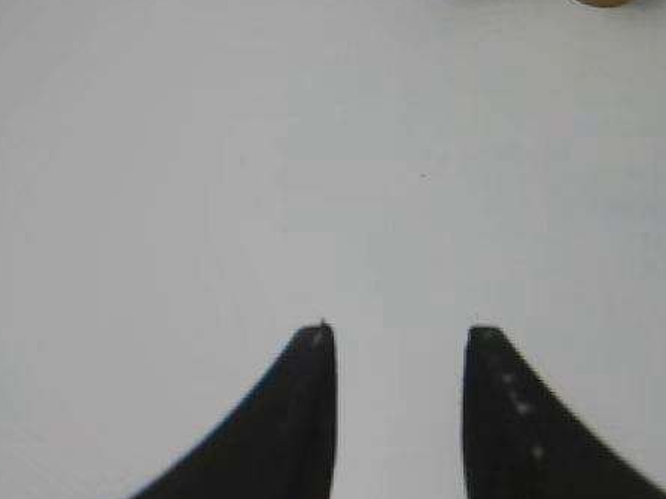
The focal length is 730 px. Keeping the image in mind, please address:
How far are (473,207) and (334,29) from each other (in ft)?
0.58

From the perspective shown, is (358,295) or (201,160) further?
(201,160)

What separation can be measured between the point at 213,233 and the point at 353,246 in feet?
0.25

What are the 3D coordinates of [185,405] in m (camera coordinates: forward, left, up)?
(0.347, 0.066, -0.070)

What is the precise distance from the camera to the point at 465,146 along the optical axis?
0.43 m

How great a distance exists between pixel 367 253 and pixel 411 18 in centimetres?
20.0

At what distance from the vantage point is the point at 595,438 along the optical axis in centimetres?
8.6

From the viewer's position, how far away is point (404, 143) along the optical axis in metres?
0.43

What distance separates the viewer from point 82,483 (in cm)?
33.1

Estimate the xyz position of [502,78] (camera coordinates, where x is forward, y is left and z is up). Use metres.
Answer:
(0.457, -0.109, 0.110)

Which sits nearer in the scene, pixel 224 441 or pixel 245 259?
pixel 224 441

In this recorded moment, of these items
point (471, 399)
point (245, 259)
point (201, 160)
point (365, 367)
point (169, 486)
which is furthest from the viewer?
point (201, 160)

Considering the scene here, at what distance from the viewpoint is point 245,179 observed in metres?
0.42

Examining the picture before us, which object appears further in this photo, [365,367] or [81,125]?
[81,125]

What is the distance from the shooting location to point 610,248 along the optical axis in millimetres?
379

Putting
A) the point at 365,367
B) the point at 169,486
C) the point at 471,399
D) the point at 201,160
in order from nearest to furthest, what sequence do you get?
the point at 169,486
the point at 471,399
the point at 365,367
the point at 201,160

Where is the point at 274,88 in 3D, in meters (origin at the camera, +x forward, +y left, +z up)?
(0.464, 0.037, 0.103)

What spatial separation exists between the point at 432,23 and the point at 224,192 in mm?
195

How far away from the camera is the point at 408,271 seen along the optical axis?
379mm

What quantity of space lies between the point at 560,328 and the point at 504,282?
0.118 ft

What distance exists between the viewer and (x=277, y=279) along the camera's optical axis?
1.254 ft

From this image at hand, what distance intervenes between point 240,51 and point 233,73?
22mm

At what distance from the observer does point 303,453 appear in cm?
9.0
